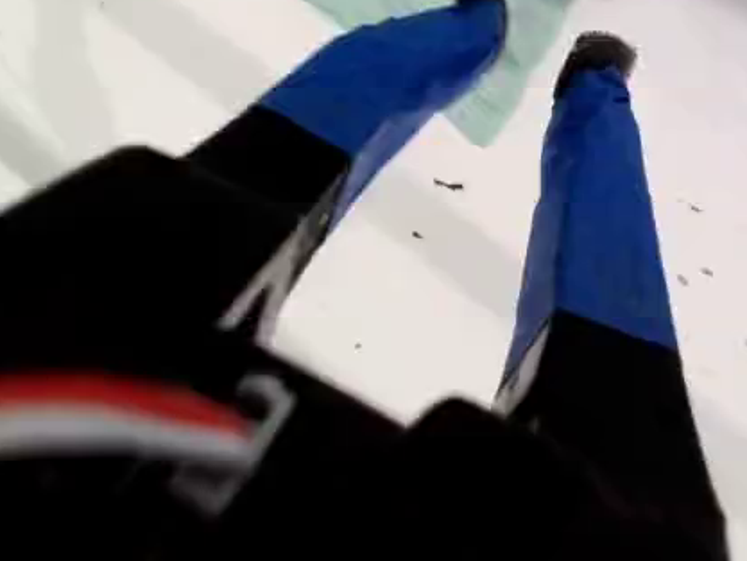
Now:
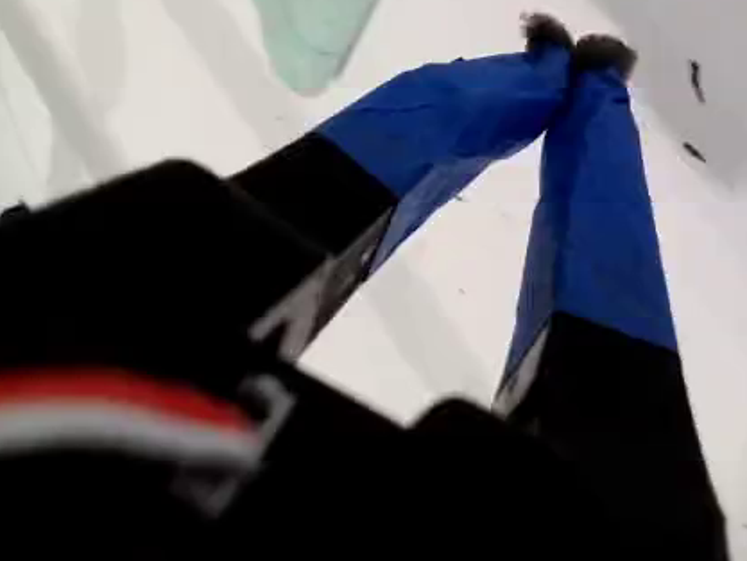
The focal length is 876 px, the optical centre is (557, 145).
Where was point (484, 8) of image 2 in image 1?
[584, 8]
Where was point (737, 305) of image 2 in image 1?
out of view
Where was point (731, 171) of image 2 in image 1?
out of view
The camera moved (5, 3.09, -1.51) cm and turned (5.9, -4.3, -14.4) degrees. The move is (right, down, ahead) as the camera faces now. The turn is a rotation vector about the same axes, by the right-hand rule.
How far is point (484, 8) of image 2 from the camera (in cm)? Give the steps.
In image 1: (584, 8)
Lens distortion: small
Corrected for the turn = (584, 8) rotated by (-5.9, 4.3, 14.4) degrees = (671, 117)
Disparity in x = 671 - 484 = 187 px
Pixels from centre = 671 - 557 = 114 px
Depth = (focal length * move right - pixels from centre * move ahead) / disparity = (876 * 5 - 114 * (-1.51)) / 187 = (4380 - (-172.14)) / 187 = 4552.14 / 187 = 24.3 cm
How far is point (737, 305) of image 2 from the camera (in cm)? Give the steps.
In image 1: out of view, so can't triangulate
Depth ~ 21.4 cm
